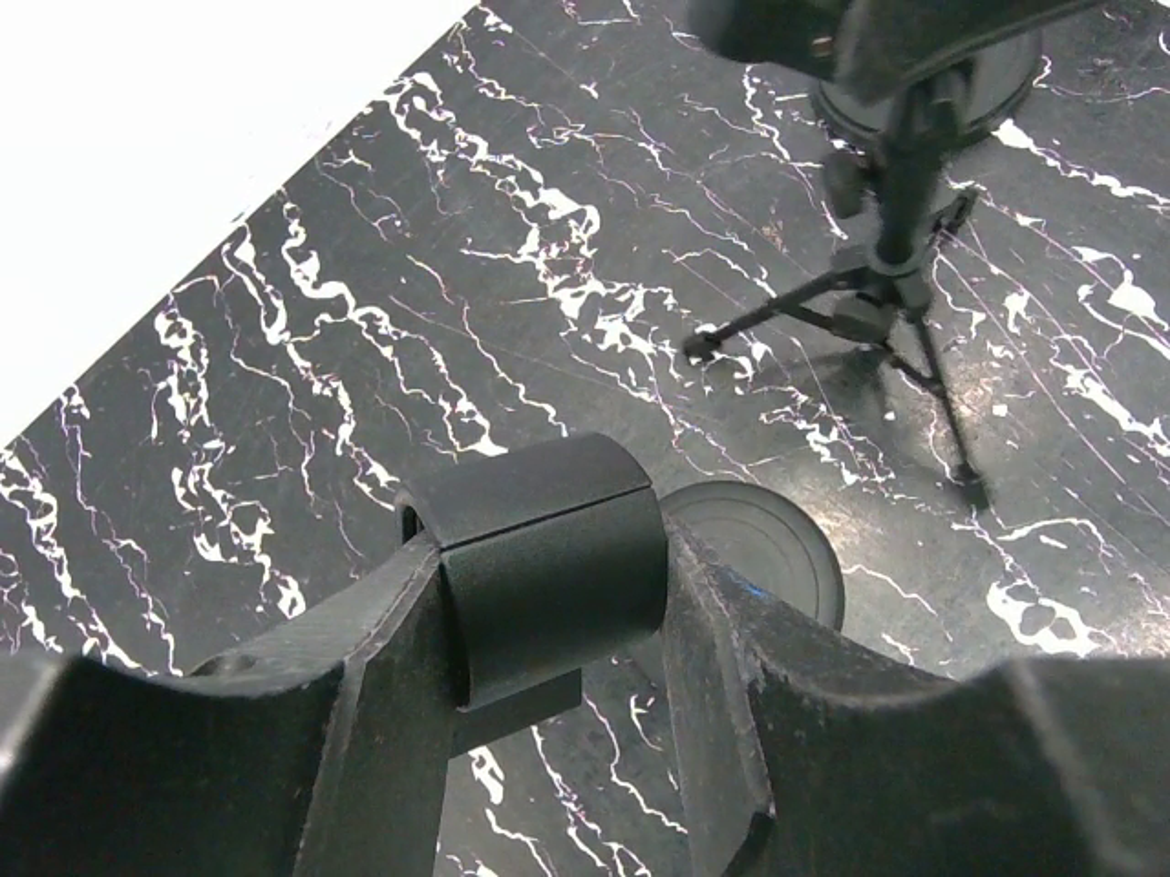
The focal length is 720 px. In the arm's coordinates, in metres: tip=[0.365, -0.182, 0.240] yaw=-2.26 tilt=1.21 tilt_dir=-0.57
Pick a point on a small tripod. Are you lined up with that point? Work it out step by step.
Small tripod: at (887, 282)
Where the gripper would land if it went straight down: (562, 531)
Gap right in the picture ≈ 0.092 m
Gap up in the picture ≈ 0.118 m
Picture right, in the arm's axes = (cos(yaw), sin(yaw)) = (cos(-2.26), sin(-2.26)) = (-0.636, -0.772)
Picture up, in the arm's axes = (-sin(yaw), cos(yaw)) = (0.772, -0.636)
Move = gap right * picture right + gap up * picture up = 0.092 * (-0.636, -0.772) + 0.118 * (0.772, -0.636) = (0.033, -0.146) m
Target = tip + move = (0.365, -0.182) + (0.033, -0.146) = (0.398, -0.328) m
Distance to move = sqrt(0.033^2 + (-0.146)^2) = 0.150 m
Lined up (within 0.02 m)? 0.150 >= 0.02, so no
